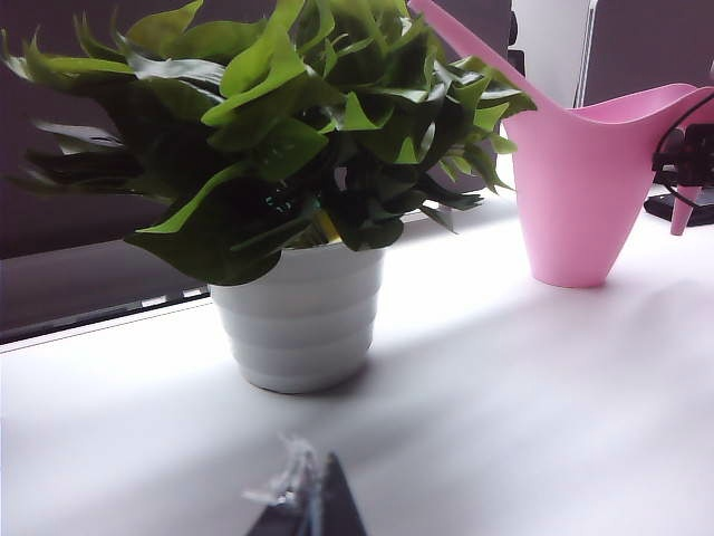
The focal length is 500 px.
Pixel 56,199 is how far from the camera? (in cm) Round it. Format: JSON
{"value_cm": 58}
From the camera, how far is pixel 117,26? (in cm) Round it. Format: JSON
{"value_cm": 55}
Is pixel 327,274 more distant from the camera than 20cm? Format: JSON
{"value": true}
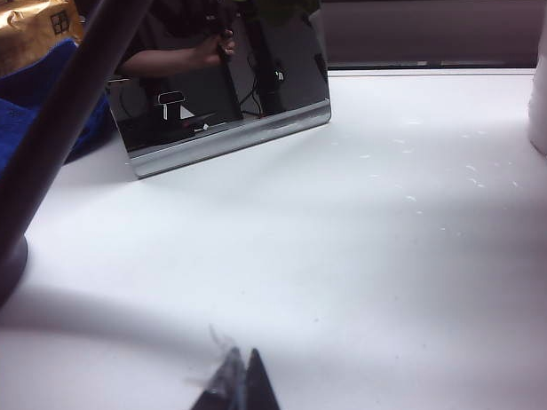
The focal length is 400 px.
Pixel 449,295 is how far from the camera? (in cm) Round it. Format: JSON
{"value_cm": 25}
From the camera, how far is pixel 155,289? (in cm) Round it. Format: JSON
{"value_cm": 27}
Is pixel 420,296 more distant from the camera than 16cm? Format: JSON
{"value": true}
